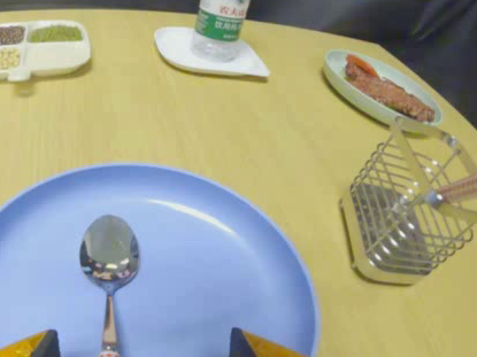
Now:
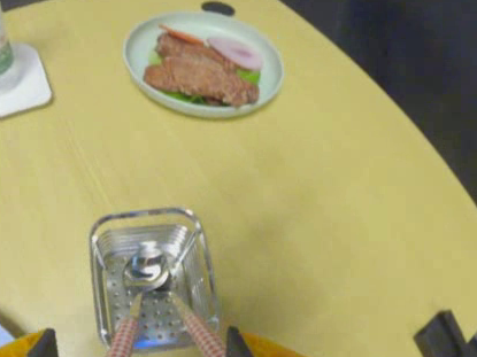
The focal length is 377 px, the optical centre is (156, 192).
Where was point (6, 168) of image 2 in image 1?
[231, 108]
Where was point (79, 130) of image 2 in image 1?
[294, 104]
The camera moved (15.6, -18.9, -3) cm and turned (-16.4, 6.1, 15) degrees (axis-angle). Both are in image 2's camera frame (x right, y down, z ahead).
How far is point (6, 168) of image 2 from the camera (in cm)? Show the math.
Same point in image 1: (231, 108)
Lens distortion: too large to triangulate
Depth ≈ 37.5 cm
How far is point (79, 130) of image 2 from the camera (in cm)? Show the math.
Same point in image 1: (294, 104)
Lens distortion: too large to triangulate
Depth ≈ 40.6 cm
